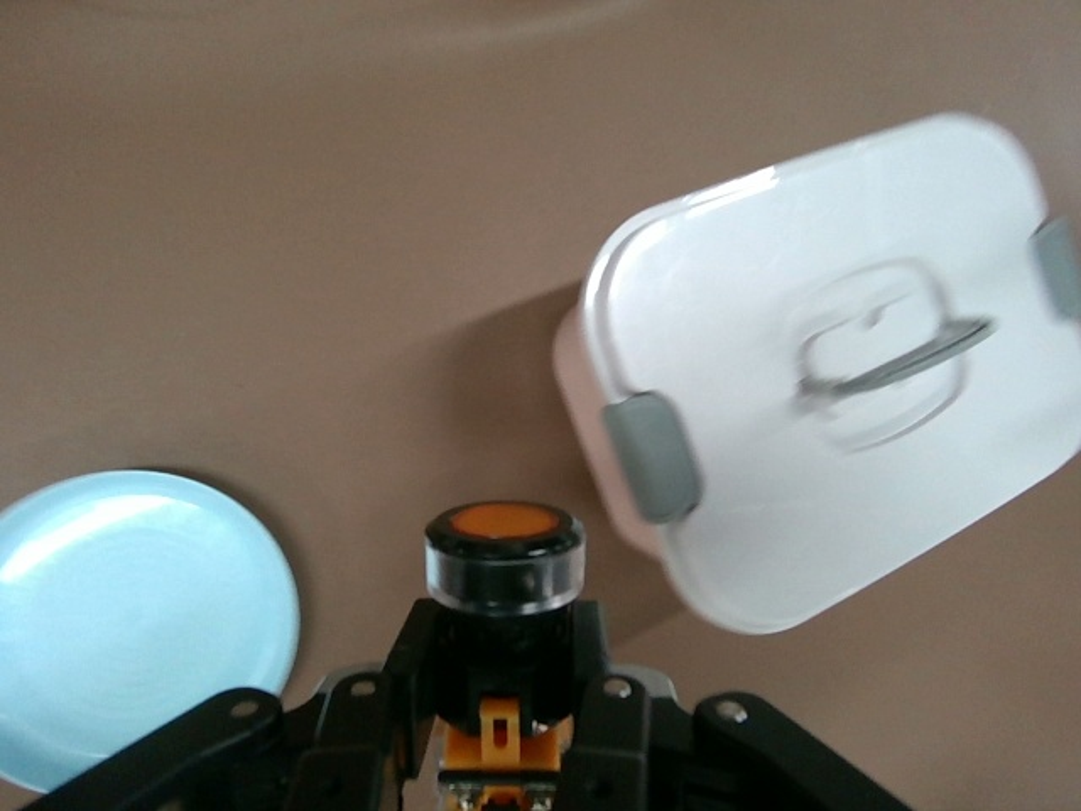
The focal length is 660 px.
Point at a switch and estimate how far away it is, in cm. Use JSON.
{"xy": [504, 566], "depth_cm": 12.9}
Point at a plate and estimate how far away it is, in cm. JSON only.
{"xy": [119, 617], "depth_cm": 38.2}
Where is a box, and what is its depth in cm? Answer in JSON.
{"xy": [828, 374], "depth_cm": 36.0}
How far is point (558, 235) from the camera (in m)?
0.480
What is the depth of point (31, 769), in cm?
36.5
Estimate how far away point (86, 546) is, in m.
0.378
